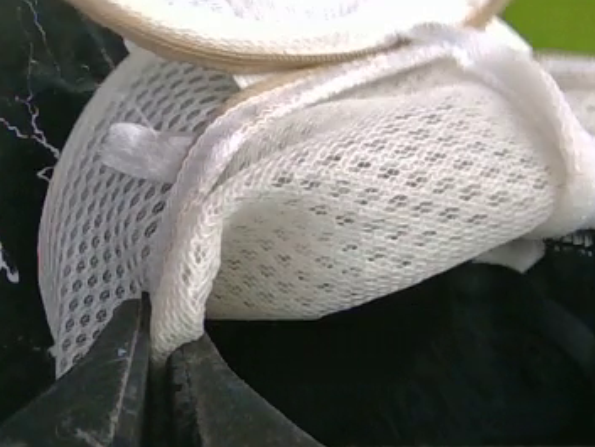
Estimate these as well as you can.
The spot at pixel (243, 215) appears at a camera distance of 12.4 centimetres.
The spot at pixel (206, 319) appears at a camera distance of 13.6 centimetres.
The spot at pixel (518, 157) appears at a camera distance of 13.0 centimetres.
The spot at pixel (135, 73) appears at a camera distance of 16.5 centimetres.
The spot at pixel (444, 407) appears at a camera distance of 15.1 centimetres.
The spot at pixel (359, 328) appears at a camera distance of 15.5 centimetres.
